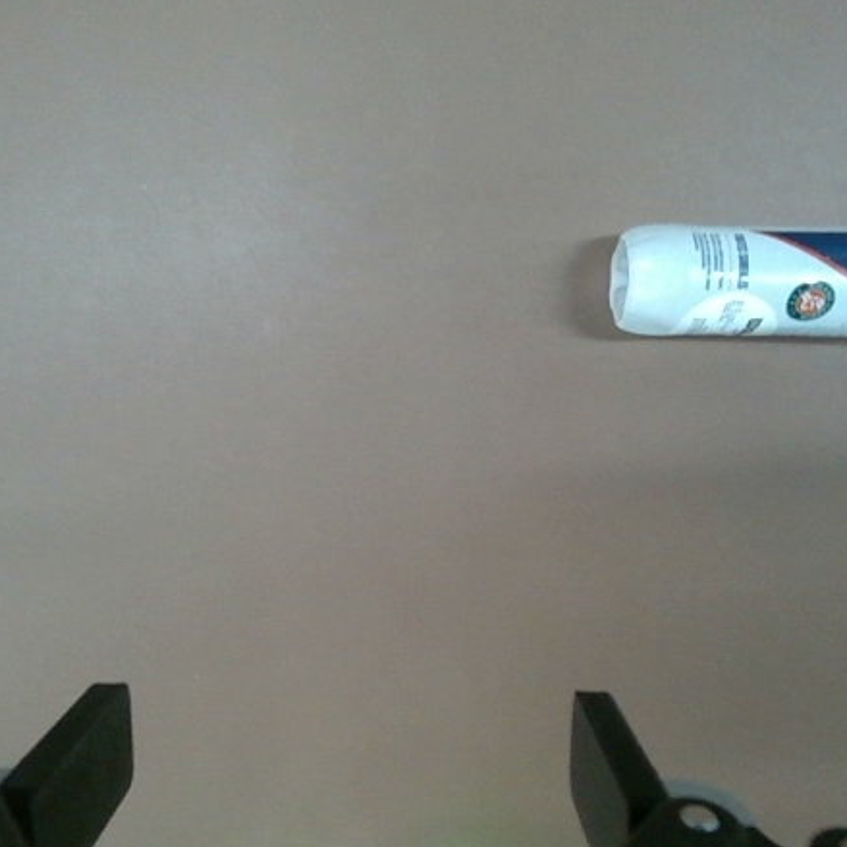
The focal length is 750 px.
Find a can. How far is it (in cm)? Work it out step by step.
Pixel: (683, 278)
Opposite edges: (789, 334), (790, 230)
Size in the image = sqrt((790 - 789)**2 + (334 - 230)**2) = 104 px
Physical size ~ 6.8 cm
Distance from the camera = focal length * physical size / size in the image = 750 * 6.8 / 104 = 49.0 cm
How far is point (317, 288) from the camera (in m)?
0.57
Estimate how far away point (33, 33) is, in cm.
54.7
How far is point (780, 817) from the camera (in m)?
0.65
